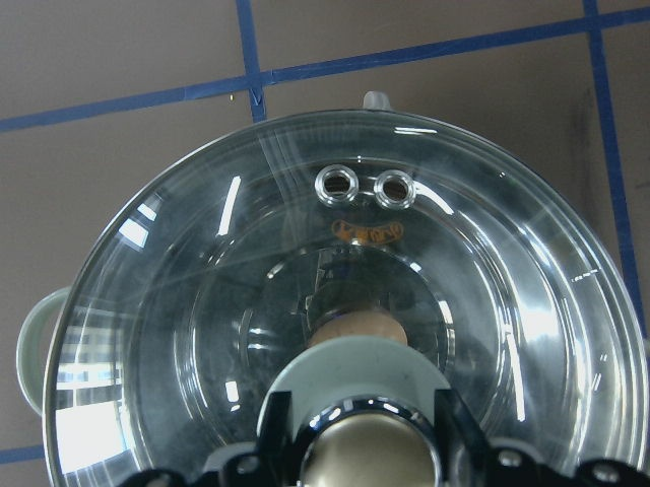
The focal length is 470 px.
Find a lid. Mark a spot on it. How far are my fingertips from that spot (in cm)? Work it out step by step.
Where the fingertips would meet: at (362, 416), depth ≈ 16.0 cm
Lid: at (326, 200), depth ≈ 24.0 cm
Ahead = object depth - fingertip depth = 24.0 - 16.0 = 8.0 cm
Right of the fingertips ≈ -1.3 cm
Down from the fingertips ≈ -8.1 cm
Straight-line distance = sqrt(ahead^2 + right^2 + down^2) = sqrt(8.0^2 + (-1.3)^2 + (-8.1)^2) = 11.5 cm
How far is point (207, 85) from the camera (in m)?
0.330
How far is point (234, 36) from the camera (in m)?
0.329
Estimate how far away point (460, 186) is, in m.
0.212
